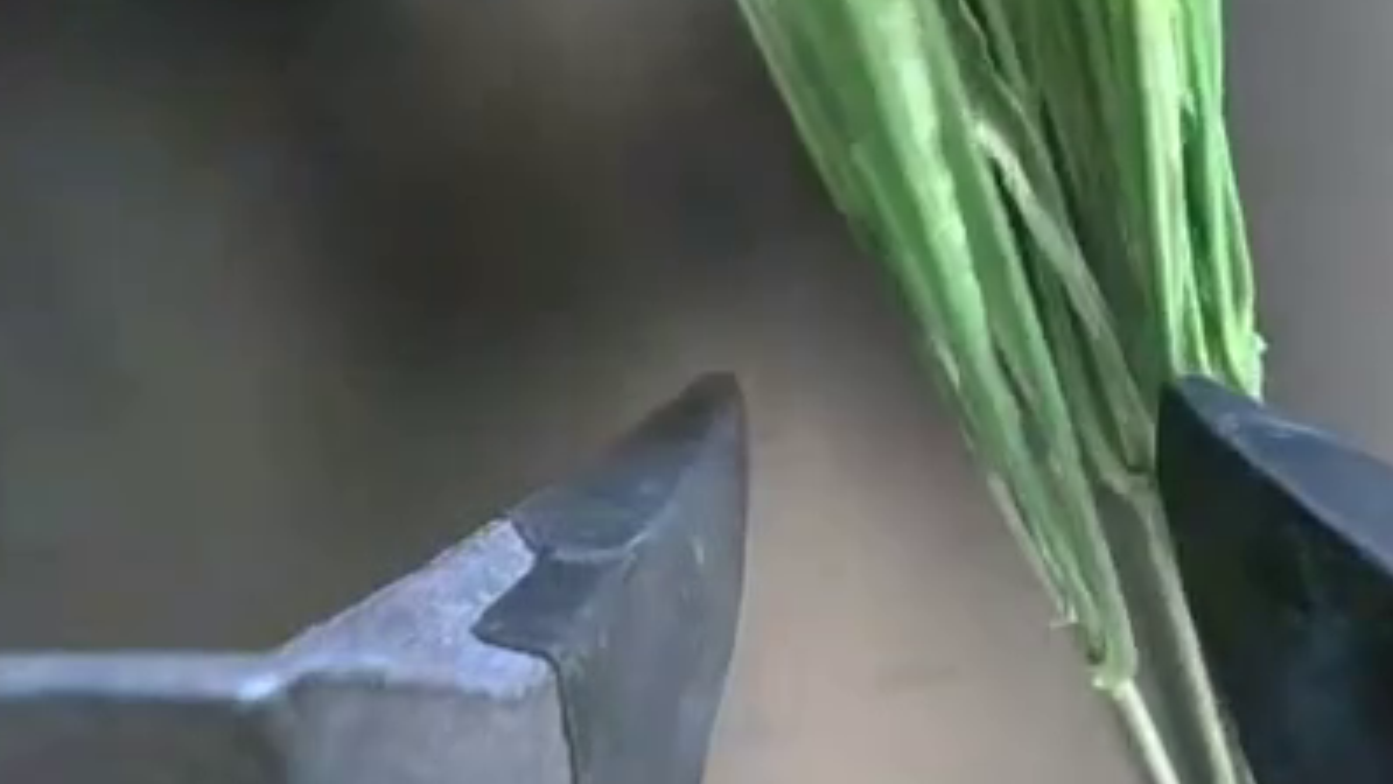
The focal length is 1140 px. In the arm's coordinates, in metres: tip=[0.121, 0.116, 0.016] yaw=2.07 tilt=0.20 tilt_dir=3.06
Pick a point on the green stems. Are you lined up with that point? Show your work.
Green stems: at (1132, 425)
Where the gripper would land: (959, 417)
Offset right in the image ~ 0.018 m
Offset up in the image ~ -0.003 m
Image right, in the arm's axes = (cos(yaw), sin(yaw)) = (cos(2.07), sin(2.07)) = (-0.479, 0.878)
Image up, in the arm's axes = (-sin(yaw), cos(yaw)) = (-0.878, -0.479)
Move = offset right * image right + offset up * image up = 0.018 * (-0.479, 0.878) + (-0.003) * (-0.878, -0.479) = (-0.006, 0.017) m
Goal = tip + move = (0.121, 0.116) + (-0.006, 0.017) = (0.115, 0.133) m
Length of the move = sqrt((-0.006)**2 + 0.017**2) = 0.018 m
Lined up (within 0.02 m)? 0.018 < 0.02, so yes
